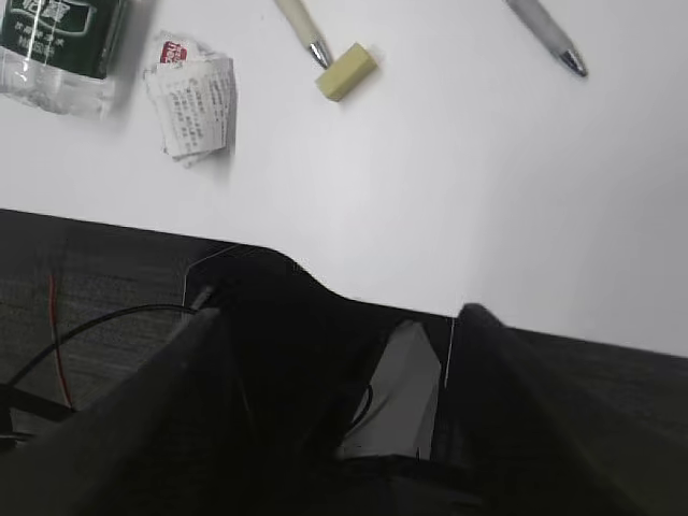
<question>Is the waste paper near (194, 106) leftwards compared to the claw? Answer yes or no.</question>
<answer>yes</answer>
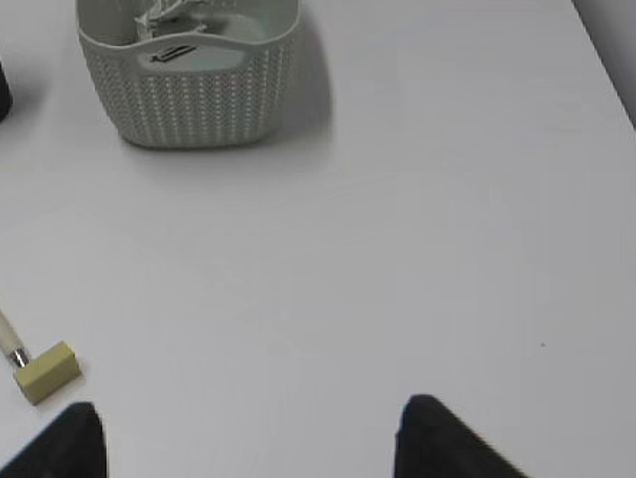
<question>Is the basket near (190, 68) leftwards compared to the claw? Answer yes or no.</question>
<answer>yes</answer>
